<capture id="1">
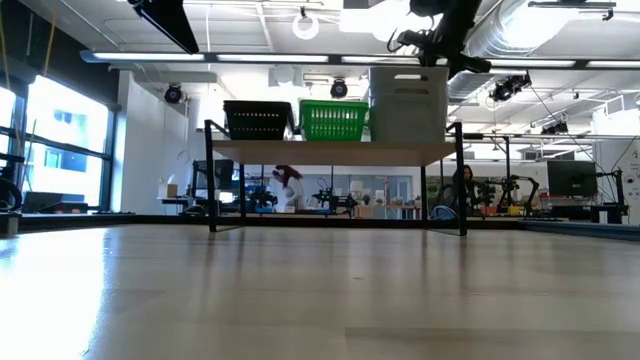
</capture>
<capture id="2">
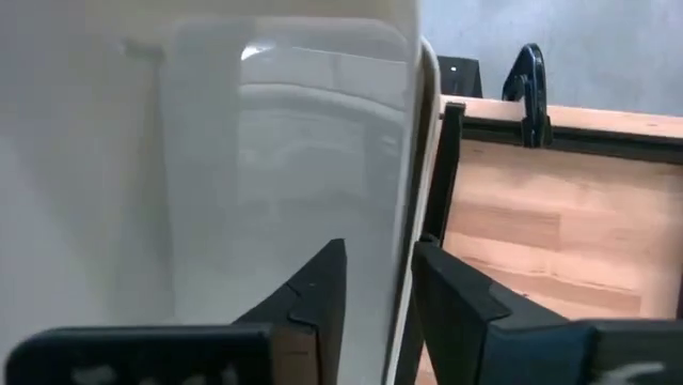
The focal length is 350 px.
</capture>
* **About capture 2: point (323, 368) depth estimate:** 2.5 inches
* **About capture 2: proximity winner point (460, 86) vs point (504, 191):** point (504, 191)
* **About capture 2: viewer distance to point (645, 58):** 39.1 inches
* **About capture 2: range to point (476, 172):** 14.2 inches
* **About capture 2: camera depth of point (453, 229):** 14.3 inches
